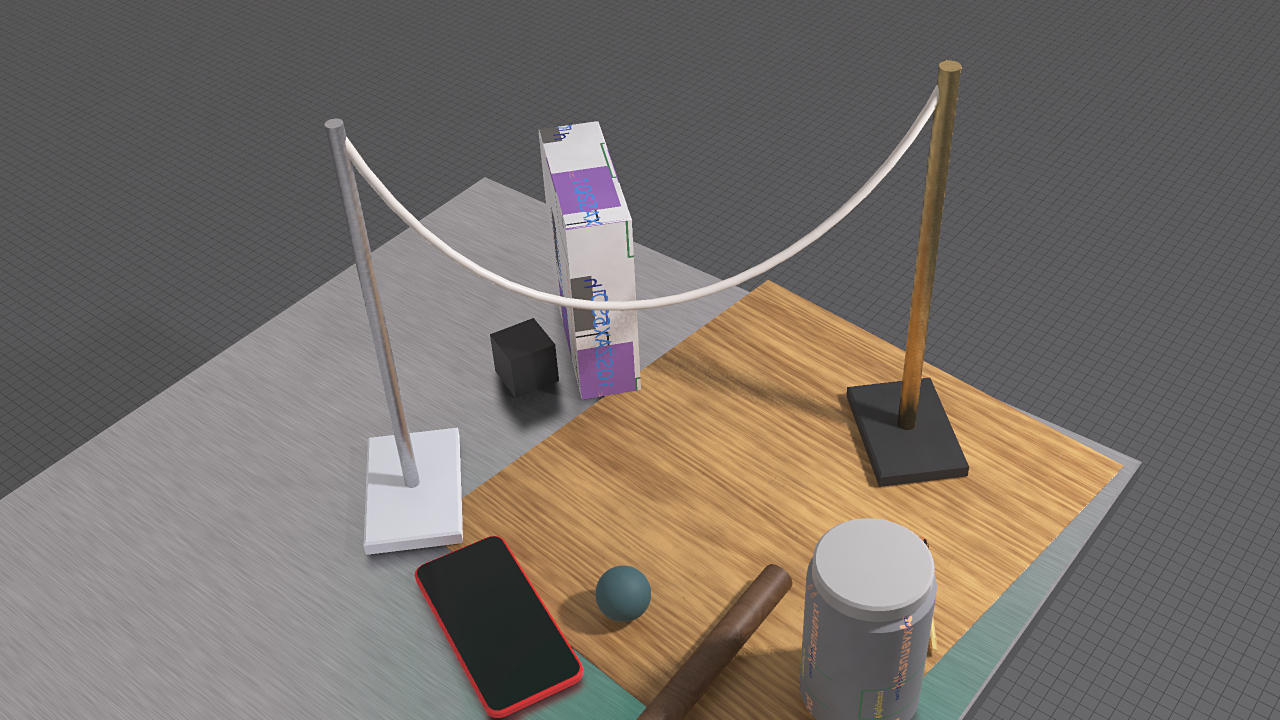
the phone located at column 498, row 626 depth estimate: 102.6 centimeters.
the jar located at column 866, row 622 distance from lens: 86.5 centimeters.
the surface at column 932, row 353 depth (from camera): 227.5 centimeters.
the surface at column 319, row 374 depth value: 127.0 centimeters.
